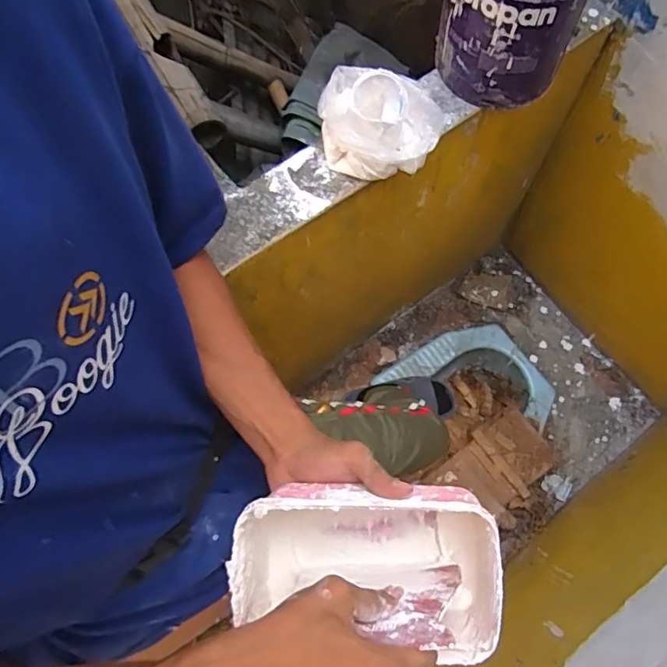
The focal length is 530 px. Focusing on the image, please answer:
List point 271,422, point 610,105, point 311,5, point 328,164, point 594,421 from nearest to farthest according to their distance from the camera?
point 271,422 < point 328,164 < point 610,105 < point 594,421 < point 311,5

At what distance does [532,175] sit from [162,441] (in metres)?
0.99

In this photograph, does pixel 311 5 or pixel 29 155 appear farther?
pixel 311 5

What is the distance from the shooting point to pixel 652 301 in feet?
3.53

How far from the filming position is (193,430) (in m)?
0.49

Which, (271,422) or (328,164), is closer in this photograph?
(271,422)

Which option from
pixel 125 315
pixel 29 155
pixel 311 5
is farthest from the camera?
pixel 311 5

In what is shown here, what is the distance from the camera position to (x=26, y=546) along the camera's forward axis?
12.61 inches

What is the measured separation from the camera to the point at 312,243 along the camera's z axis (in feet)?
2.45

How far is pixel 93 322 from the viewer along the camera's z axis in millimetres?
307

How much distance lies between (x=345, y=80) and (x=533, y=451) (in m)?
0.94

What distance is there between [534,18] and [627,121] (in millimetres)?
390

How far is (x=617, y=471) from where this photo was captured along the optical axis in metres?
1.20

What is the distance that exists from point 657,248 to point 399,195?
0.57 meters

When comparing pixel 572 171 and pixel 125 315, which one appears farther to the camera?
pixel 572 171

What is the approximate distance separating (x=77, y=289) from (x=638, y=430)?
54.14 inches

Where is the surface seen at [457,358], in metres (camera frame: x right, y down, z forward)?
(0.324, 0.064, 1.346)

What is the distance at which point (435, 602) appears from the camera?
1.166ft

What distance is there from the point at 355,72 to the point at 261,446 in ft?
1.64

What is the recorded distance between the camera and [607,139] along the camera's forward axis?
924 millimetres

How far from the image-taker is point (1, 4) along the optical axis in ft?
0.67

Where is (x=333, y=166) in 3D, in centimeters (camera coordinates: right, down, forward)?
(0.3, -22.4, 71.3)

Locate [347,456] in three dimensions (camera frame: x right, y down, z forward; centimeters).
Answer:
(1.2, 9.8, 42.2)
